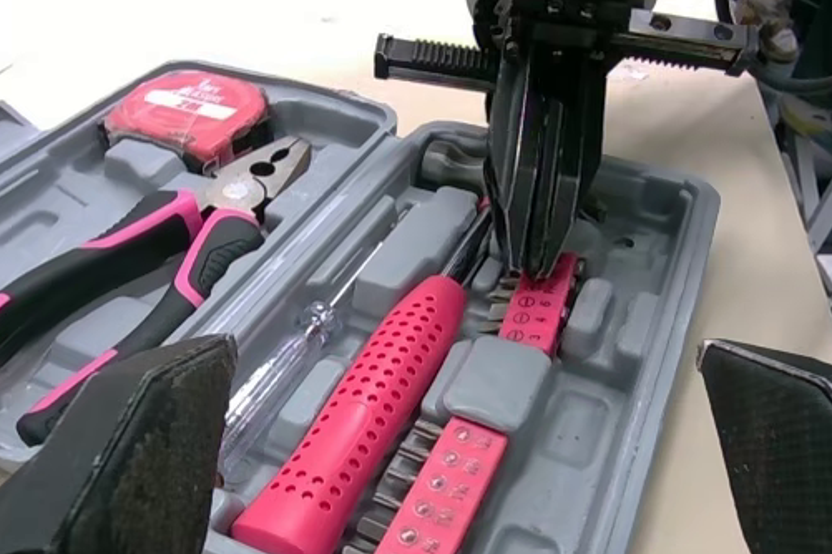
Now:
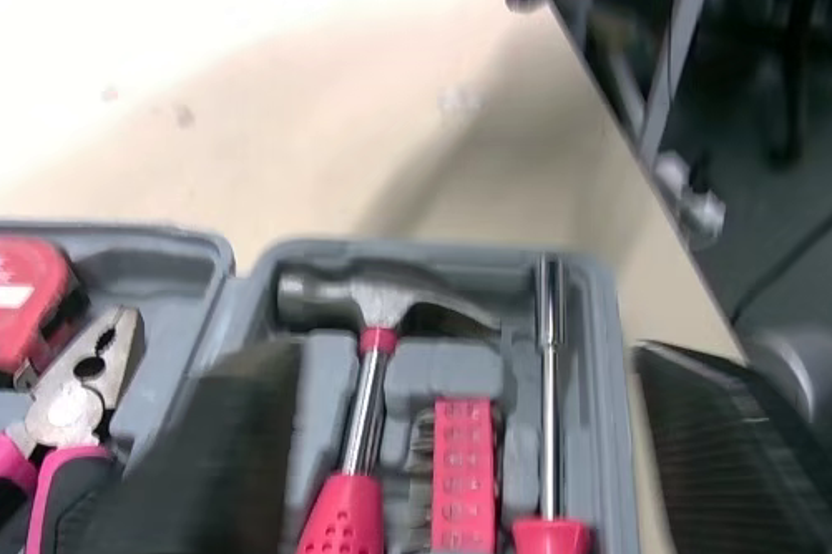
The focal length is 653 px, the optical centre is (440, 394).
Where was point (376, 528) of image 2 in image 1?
[454, 317]
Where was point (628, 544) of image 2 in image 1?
[667, 379]
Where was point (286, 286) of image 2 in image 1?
[432, 152]
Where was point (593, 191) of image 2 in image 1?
[727, 153]
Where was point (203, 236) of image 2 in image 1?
[376, 104]
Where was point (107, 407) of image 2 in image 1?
[267, 196]
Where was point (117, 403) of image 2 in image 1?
[275, 196]
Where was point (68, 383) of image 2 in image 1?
[244, 174]
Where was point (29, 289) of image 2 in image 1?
[232, 110]
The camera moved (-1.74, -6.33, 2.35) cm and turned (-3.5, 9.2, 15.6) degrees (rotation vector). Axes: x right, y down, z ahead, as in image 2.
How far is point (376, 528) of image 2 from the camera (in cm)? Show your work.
In image 1: (454, 317)
Lens distortion: small
Without the rotation = (454, 317) rotated by (3.5, -9.2, -15.6) degrees = (322, 289)
Disparity in y = 289 - 528 = -239 px
Pixels from centre = 289 - 394 = -105 px
Depth = (focal length * move down - pixels from centre * move ahead) / disparity = (653 * (-6.33) - (-105) * 2.35) / (-239) = (-4133.49 - (-246.75)) / (-239) = -3886.74 / (-239) = 16.3 cm
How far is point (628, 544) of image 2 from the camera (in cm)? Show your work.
In image 1: (667, 379)
Lens distortion: small
Without the rotation = (667, 379) rotated by (3.5, -9.2, -15.6) degrees = (540, 296)
Disparity in y = 296 - 544 = -248 px
Pixels from centre = 296 - 394 = -98 px
Depth = (focal length * move down - pixels from centre * move ahead) / disparity = (653 * (-6.33) - (-98) * 2.35) / (-248) = (-4133.49 - (-230.3)) / (-248) = -3903.19 / (-248) = 15.7 cm
